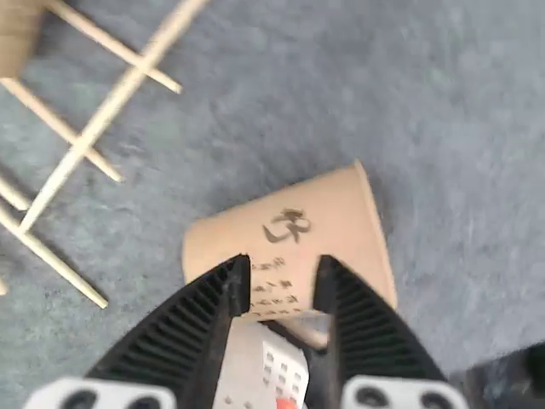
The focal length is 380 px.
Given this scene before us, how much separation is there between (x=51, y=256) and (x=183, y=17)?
0.486 ft

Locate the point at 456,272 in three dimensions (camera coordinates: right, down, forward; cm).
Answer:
(10.6, 4.0, 23.1)

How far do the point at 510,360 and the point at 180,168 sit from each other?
240 mm

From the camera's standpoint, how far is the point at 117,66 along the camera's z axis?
0.196 meters

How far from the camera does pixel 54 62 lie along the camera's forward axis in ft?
0.638

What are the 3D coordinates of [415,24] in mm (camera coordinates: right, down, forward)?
(69, -92, 196)

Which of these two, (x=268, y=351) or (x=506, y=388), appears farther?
(x=506, y=388)

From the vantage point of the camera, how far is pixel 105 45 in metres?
0.193

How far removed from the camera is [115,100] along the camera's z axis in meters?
0.193

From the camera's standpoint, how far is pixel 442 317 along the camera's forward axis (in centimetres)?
23.9

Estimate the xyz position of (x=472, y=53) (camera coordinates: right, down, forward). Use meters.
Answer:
(0.100, -0.079, 0.201)

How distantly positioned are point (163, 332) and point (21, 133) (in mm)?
169

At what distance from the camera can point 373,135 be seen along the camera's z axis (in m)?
0.210

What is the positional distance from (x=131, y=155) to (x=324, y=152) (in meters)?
0.104

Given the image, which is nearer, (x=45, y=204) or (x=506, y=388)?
(x=45, y=204)

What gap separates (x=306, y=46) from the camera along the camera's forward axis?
197 mm

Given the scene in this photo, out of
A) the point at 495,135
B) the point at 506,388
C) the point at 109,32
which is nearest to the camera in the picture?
the point at 109,32

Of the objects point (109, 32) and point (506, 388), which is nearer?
point (109, 32)

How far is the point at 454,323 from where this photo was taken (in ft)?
0.788

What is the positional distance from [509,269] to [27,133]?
28.3 centimetres

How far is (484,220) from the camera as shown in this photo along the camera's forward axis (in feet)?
0.736

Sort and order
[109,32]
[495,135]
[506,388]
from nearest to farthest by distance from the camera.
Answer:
[109,32]
[495,135]
[506,388]

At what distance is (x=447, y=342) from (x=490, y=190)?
0.099m
